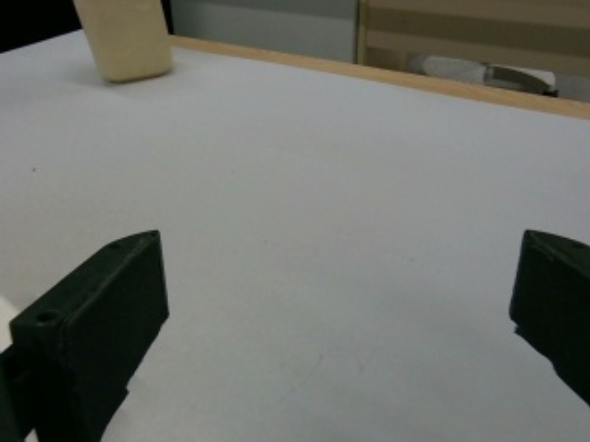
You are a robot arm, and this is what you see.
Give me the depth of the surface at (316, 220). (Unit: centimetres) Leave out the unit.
25.4

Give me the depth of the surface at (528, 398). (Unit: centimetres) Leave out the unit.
16.1

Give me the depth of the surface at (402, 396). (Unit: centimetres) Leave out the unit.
16.4

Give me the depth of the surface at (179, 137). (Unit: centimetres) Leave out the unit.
34.7

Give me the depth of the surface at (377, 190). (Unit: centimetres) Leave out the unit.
27.6

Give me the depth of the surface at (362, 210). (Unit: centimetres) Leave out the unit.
25.9

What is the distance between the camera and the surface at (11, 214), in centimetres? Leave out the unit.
27.2

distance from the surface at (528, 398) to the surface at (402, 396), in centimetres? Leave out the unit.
5.1

